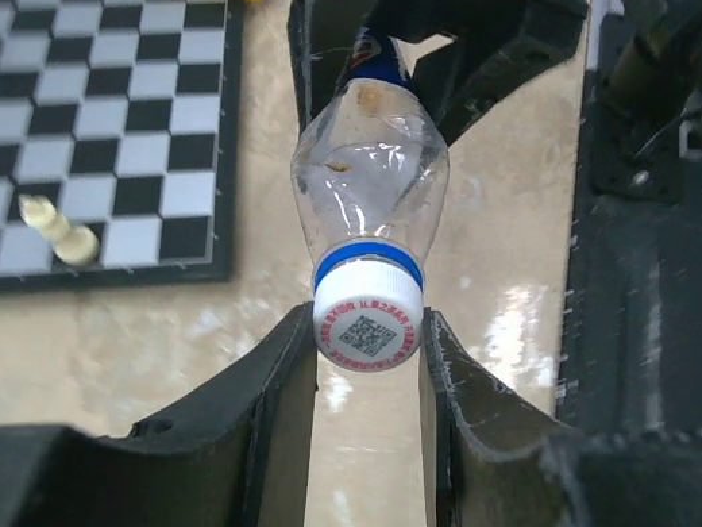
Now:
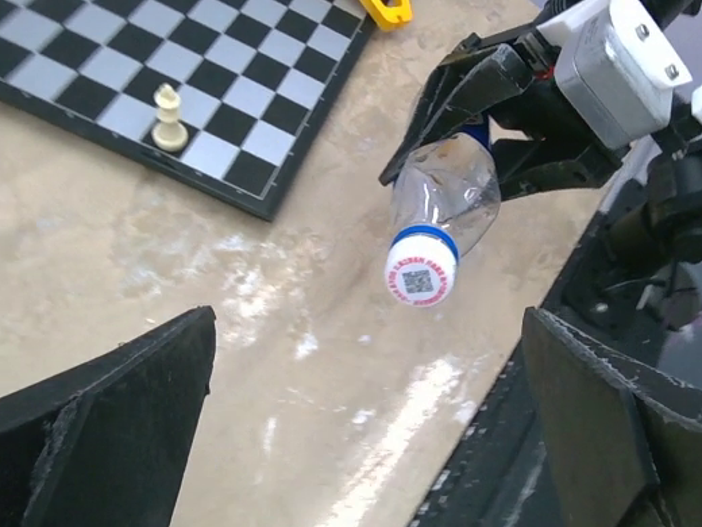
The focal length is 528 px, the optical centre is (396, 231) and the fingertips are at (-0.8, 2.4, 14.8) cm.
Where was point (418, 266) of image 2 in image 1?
[353, 315]
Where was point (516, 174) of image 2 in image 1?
[454, 97]
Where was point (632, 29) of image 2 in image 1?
out of view
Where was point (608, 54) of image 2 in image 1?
out of view
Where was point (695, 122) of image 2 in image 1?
out of view
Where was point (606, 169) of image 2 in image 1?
[569, 26]
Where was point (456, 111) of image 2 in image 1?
[328, 56]
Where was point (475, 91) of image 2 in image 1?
[331, 14]
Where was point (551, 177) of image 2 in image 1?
[502, 76]
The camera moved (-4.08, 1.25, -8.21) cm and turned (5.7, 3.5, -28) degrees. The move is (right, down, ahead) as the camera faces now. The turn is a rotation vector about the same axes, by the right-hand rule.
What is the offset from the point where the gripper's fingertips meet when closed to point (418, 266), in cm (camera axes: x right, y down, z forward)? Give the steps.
In image 1: (353, 315)
Lens distortion: small
Without the rotation = (353, 315) rotated by (-5.7, -3.5, 28) degrees = (272, 330)
Parallax in x = 272 − 418 = -146 px
Pixels from centre = 272 − 396 = -124 px
Depth = (focal length × move right − pixels from centre × move ahead) / parallax = (528 × (-4.08) − (-124) × (-8.21)) / (-146) = (-2154.24 − 1018.04) / (-146) = -3172.28 / (-146) = 21.7 cm
Right of the camera = (x − centre x) × depth / focal length = (418 − 396) × 21.7 / 528 = 0.9 cm
Down from the camera = (y − centre y) × depth / focal length = (266 − 231) × 21.7 / 528 = 1.4 cm
From the fingertips = (right, down, depth) − fingertips = (0.9, 1.4, 21.7) − (-0.8, 2.4, 14.8) = (1.7, -1.0, 6.9) cm
Is that point where the fingertips would close? no
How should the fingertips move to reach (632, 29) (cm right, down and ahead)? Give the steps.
In image 1: out of view, so can't triangulate
Depth ≈ 18.7 cm
Right of the camera = (x − centre x) × depth / focal length = (632 − 396) × 18.7 / 528 = 8.4 cm
Down from the camera = (y − centre y) × depth / focal length = (29 − 231) × 18.7 / 528 = -7.2 cm
From the fingertips = (right, down, depth) − fingertips = (8.4, -7.2, 18.7) − (-0.8, 2.4, 14.8) = (9.2, -9.6, 3.9) cm
Is that point where the fingertips would close? no
